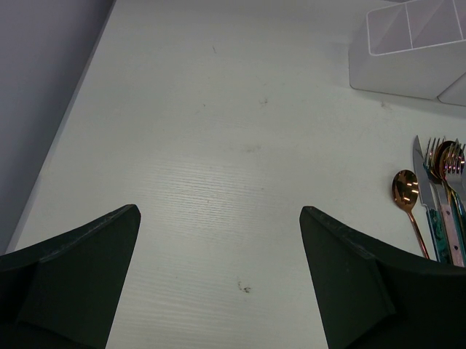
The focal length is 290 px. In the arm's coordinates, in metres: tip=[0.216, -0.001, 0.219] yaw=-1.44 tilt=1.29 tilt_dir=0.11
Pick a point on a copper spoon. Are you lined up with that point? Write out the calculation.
Copper spoon: at (405, 189)
Going straight down, the gripper lands at: (215, 262)
Gap right in the image ~ 0.246 m
Gap up in the image ~ 0.091 m
Image right, in the arm's axes = (cos(yaw), sin(yaw)) = (cos(-1.44), sin(-1.44)) = (0.130, -0.991)
Image up, in the arm's axes = (-sin(yaw), cos(yaw)) = (0.991, 0.130)
Move = gap right * image right + gap up * image up = 0.246 * (0.130, -0.991) + 0.091 * (0.991, 0.130) = (0.122, -0.232) m
New position = tip + move = (0.216, -0.001) + (0.122, -0.232) = (0.338, -0.233) m
Length of the move = sqrt(0.122**2 + (-0.232)**2) = 0.262 m
Lined up (within 0.02 m)? 0.262 >= 0.02, so no
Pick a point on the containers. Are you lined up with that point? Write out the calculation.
Containers: at (408, 57)
Going straight down, the gripper lands at: (215, 262)
Gap right in the image ~ 0.257 m
Gap up in the image ~ 0.263 m
Image right, in the arm's axes = (cos(yaw), sin(yaw)) = (cos(-1.44), sin(-1.44)) = (0.130, -0.991)
Image up, in the arm's axes = (-sin(yaw), cos(yaw)) = (0.991, 0.130)
Move = gap right * image right + gap up * image up = 0.257 * (0.130, -0.991) + 0.263 * (0.991, 0.130) = (0.294, -0.220) m
New position = tip + move = (0.216, -0.001) + (0.294, -0.220) = (0.510, -0.221) m
Length of the move = sqrt(0.294**2 + (-0.220)**2) = 0.367 m
Lined up (within 0.02 m)? 0.367 >= 0.02, so no
